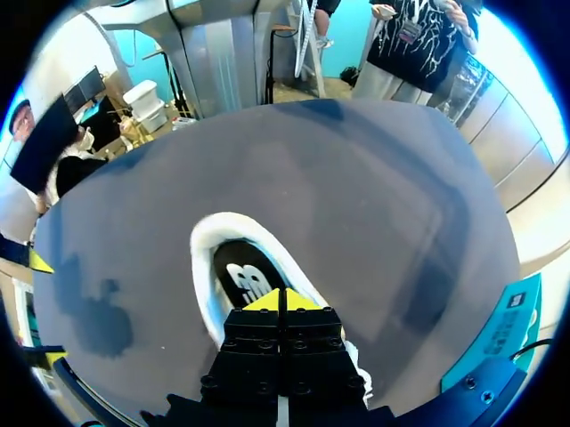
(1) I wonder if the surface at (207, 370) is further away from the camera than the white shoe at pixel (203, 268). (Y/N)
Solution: Y
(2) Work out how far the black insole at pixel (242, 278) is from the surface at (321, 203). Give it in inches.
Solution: I'd say 6.4 inches.
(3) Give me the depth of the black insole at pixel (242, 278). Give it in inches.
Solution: Estimated at 5.8 inches.
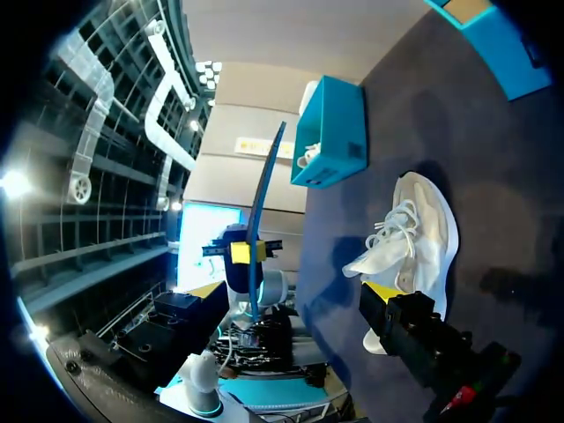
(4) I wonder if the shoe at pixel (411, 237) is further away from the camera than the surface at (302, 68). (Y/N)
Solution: N
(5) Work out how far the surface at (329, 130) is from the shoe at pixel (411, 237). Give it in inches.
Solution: I'd say 13.9 inches.
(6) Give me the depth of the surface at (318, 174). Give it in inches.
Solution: Estimated at 23.5 inches.
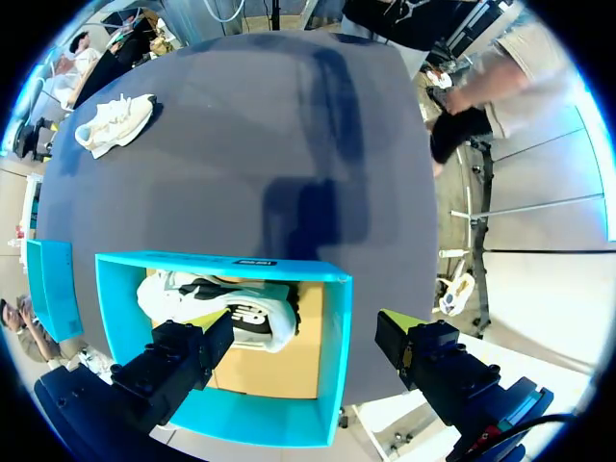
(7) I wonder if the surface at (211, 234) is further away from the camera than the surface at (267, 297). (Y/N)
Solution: Y
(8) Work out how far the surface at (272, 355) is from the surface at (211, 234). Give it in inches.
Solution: I'd say 9.7 inches.
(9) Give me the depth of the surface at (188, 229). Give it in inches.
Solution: Estimated at 13.0 inches.
